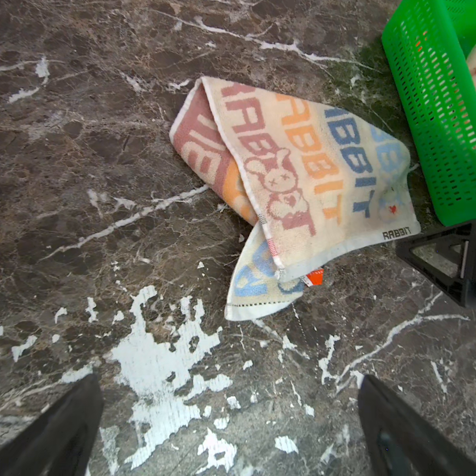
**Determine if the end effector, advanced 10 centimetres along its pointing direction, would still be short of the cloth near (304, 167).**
yes

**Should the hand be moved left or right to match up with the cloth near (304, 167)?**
Hmm, right.

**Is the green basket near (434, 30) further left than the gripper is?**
no

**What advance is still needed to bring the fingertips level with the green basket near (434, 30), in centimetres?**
Around 32.0 centimetres forward.

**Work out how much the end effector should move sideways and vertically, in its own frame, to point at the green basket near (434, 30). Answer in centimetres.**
The gripper should go 25.0 centimetres right and 15.1 centimetres up.

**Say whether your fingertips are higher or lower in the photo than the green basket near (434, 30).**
In the photo, the fingertips appear lower than the green basket near (434, 30).

